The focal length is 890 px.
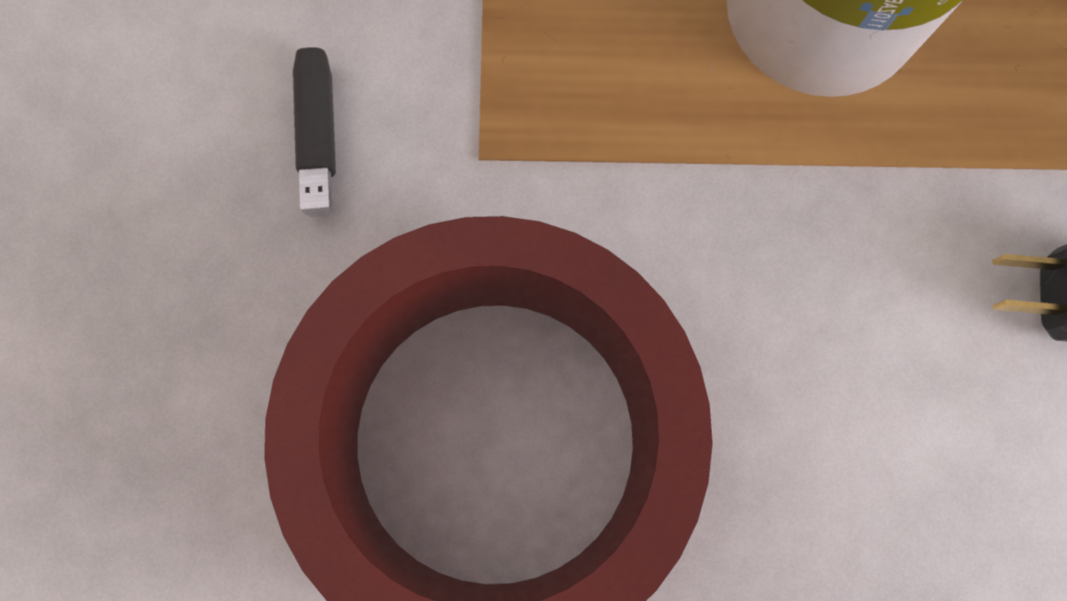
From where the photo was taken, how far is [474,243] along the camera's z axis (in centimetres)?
20.6

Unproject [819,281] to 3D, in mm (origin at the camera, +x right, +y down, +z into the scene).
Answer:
(82, -5, 255)

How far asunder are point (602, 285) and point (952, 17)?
154mm

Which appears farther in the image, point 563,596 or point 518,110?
point 518,110

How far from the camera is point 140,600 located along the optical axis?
0.235 meters

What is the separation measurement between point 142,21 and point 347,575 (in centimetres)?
18.1

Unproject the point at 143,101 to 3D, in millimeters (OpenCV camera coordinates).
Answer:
(-116, -59, 263)

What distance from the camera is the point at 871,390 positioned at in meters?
0.249

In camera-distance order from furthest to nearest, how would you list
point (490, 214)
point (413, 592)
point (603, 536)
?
point (490, 214), point (603, 536), point (413, 592)

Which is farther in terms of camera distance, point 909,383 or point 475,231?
point 909,383

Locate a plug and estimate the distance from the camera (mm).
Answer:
[314, 130], 250 mm

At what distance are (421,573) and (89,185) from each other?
148mm

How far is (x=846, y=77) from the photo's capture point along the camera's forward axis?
0.253 meters

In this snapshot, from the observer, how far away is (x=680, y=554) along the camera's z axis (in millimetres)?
193

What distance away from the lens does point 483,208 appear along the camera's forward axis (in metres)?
0.258

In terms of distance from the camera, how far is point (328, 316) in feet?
0.664

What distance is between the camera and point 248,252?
10.02 inches

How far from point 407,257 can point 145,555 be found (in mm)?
113
